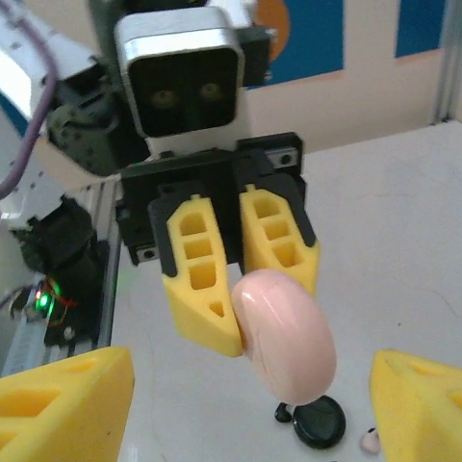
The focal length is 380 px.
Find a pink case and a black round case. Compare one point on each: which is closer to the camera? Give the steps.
Pink case: at (283, 332), depth ~ 11.8 cm
Black round case: at (318, 422), depth ~ 34.6 cm
Compare the depths: 11.8 < 34.6
Closer to the camera: pink case
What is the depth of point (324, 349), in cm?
12.0
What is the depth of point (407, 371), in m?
0.08
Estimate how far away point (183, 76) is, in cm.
13.6
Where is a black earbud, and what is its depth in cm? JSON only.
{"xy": [283, 414], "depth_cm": 36.3}
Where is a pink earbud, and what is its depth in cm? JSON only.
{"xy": [371, 442], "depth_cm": 33.6}
